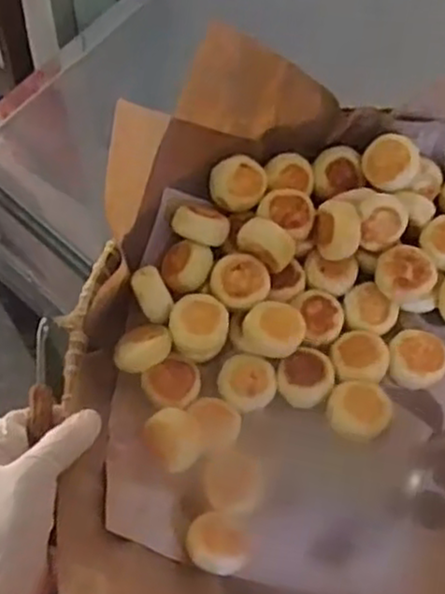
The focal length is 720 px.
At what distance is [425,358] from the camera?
514 millimetres

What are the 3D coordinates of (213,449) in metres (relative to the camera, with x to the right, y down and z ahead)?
(-0.006, 0.106, 0.487)

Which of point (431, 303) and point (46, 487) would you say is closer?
point (46, 487)

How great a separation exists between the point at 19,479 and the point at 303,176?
1.011ft

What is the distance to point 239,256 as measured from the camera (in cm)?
50.9

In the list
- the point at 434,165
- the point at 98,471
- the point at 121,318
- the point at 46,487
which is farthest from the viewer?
the point at 434,165

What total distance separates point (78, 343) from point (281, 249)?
155mm

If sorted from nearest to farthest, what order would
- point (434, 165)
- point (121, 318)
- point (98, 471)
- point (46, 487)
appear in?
point (46, 487) → point (98, 471) → point (121, 318) → point (434, 165)

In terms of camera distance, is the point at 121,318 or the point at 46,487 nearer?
the point at 46,487

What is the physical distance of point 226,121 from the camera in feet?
1.754

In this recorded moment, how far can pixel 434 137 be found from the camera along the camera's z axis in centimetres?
56.8

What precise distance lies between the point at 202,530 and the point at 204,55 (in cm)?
32.2

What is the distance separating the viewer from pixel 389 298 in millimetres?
520

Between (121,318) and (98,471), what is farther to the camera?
(121,318)

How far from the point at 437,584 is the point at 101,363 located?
26.7 centimetres

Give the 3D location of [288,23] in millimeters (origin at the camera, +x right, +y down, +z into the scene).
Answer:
(66, -281, 774)

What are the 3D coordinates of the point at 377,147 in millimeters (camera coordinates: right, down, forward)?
(113, -109, 551)

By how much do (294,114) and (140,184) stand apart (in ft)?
0.424

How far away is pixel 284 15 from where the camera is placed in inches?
30.27

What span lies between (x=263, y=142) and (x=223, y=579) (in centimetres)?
31.4

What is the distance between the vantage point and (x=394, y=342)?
518 mm

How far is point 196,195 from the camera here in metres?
0.535

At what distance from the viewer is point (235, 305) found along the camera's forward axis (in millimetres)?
500
